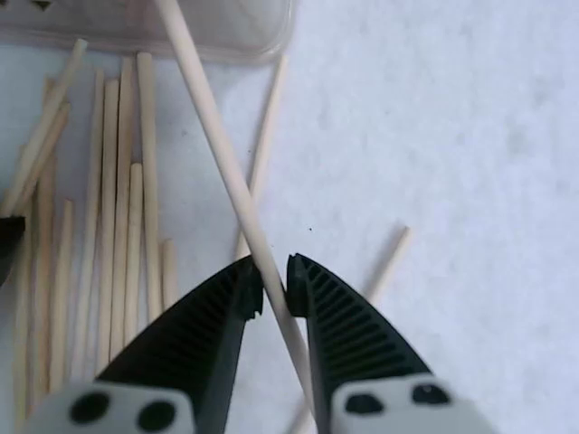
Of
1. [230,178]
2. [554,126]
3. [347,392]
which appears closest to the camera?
[347,392]

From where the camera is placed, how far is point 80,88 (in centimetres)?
16.8

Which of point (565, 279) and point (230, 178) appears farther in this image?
point (565, 279)

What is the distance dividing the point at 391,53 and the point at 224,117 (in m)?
0.071

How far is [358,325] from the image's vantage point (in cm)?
10.1

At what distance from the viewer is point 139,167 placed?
6.61 inches

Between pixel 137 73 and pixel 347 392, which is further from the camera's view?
pixel 137 73

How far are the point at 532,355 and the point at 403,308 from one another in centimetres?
5.6

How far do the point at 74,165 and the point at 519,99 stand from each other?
0.597 ft

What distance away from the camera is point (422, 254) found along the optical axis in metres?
0.168

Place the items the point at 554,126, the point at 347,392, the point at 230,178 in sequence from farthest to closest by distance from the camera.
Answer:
the point at 554,126, the point at 230,178, the point at 347,392

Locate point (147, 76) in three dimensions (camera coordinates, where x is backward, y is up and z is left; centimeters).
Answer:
(-16.6, 5.7, 6.1)

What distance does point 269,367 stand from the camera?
17.5 cm

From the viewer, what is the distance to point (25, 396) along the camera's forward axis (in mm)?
180

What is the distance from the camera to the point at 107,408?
0.071 meters

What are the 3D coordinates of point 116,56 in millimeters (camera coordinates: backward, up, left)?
(-166, 65, 74)

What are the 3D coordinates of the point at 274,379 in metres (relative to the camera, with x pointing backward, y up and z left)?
(-0.175, -0.069, 0.010)

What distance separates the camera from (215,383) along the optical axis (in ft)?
0.283

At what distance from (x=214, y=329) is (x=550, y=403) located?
15.3 centimetres

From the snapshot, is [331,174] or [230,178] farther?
[331,174]

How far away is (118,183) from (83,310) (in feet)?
0.186

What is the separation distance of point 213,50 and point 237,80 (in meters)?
0.014

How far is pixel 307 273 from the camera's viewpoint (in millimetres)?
127
